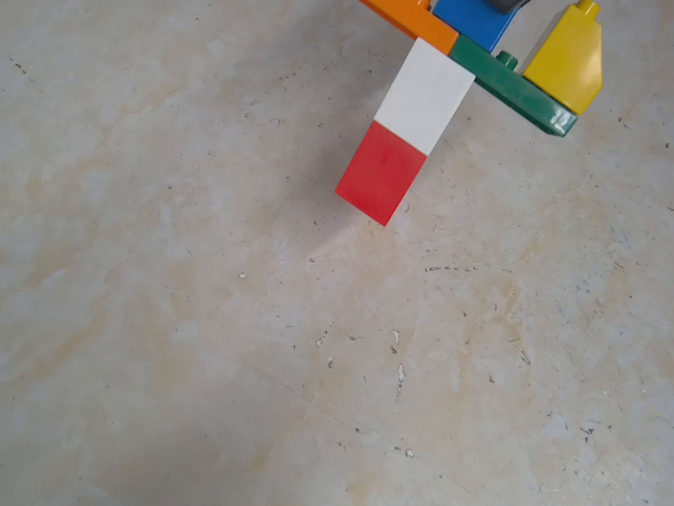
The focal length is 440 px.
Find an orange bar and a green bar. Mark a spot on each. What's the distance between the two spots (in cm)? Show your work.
Orange bar: pixel (407, 13), depth ≈ 19.1 cm
Green bar: pixel (503, 83), depth ≈ 19.3 cm
Gap in the image plane ≈ 5.1 cm
Depth gap = 19.3 − 19.1 = 0.2 cm
Total distance = √(gap in the image plane² + depth gap²) = √(5.1² + 0.2²) = 5.1 cm
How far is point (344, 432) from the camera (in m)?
0.244
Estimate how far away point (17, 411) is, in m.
0.243
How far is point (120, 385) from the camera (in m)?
0.249
